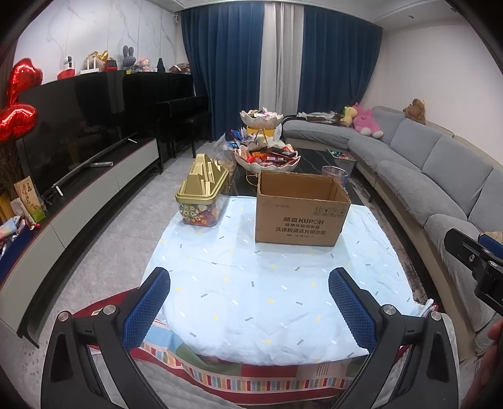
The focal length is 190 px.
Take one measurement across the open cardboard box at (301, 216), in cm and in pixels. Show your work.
Physical size ≈ 20.8 cm
Opposite edges: (300, 245), (305, 173)
Size in the image = √((305 - 300)² + (245 - 173)²) = 72 px
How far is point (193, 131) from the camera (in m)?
2.050
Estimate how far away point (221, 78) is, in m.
2.239
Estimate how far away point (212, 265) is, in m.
0.458
